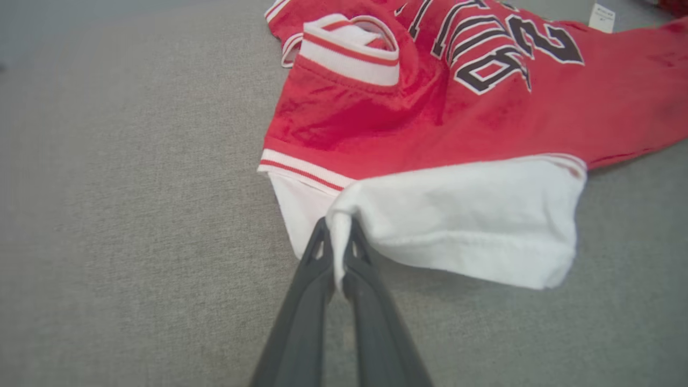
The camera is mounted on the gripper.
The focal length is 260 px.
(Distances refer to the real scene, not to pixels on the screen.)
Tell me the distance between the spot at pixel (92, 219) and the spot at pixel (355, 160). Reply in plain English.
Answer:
That's roughly 0.168 m.
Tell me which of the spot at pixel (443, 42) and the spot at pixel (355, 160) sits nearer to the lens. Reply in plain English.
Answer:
I'd say the spot at pixel (355, 160).
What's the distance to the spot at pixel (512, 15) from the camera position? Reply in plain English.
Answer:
Roughly 0.199 m.
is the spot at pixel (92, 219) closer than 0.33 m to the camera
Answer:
yes
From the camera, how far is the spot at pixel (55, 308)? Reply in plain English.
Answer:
Estimated at 0.137 m.
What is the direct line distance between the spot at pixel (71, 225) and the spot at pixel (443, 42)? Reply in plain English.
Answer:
About 0.277 m apart.
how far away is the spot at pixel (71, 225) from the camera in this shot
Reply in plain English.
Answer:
The depth is 0.159 m.
